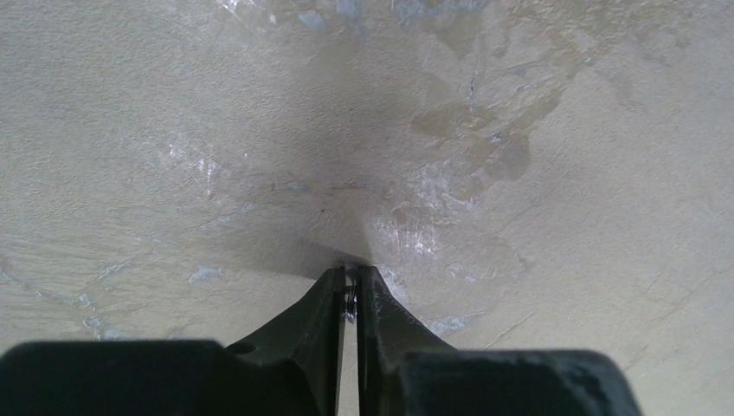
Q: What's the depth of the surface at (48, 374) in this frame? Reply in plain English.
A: The camera is separated from the surface at (48, 374) by 3.1 cm.
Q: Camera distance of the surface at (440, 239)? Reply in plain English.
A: The surface at (440, 239) sits 15.1 cm from the camera.
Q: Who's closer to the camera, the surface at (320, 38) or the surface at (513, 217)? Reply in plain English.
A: Comparing how far the surface at (320, 38) and the surface at (513, 217) are from the camera, the nearer is the surface at (320, 38).
